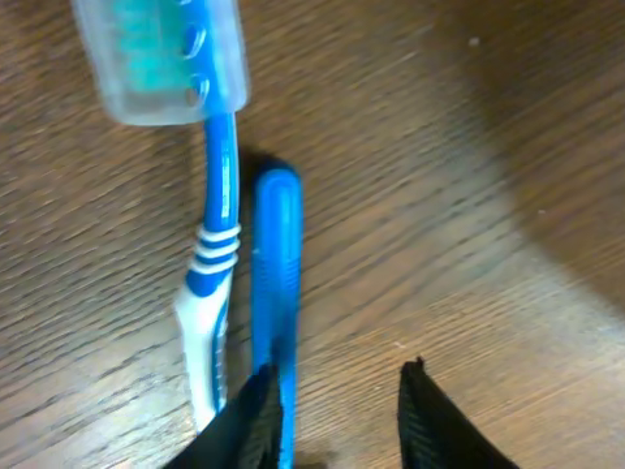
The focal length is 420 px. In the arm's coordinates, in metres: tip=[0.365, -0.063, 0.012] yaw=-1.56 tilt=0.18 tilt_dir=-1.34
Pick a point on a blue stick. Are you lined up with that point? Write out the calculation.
Blue stick: pixel (277, 261)
Spot straight below the gripper: (326, 324)
Error right in the picture ≈ -0.012 m
Error up in the picture ≈ 0.024 m
Picture right, in the arm's axes = (cos(yaw), sin(yaw)) = (cos(-1.56), sin(-1.56)) = (0.011, -1.000)
Picture up, in the arm's axes = (-sin(yaw), cos(yaw)) = (1.000, 0.011)
Move = error right × picture right + error up × picture up = -0.012 × (0.011, -1.000) + 0.024 × (1.000, 0.011) = (0.024, 0.012) m
New position = tip + move = (0.365, -0.063) + (0.024, 0.012) = (0.389, -0.051) m
Length of the move = √(0.024² + 0.012²) = 0.027 m
Lined up (within 0.02 m)? 0.027 ≥ 0.02, so no
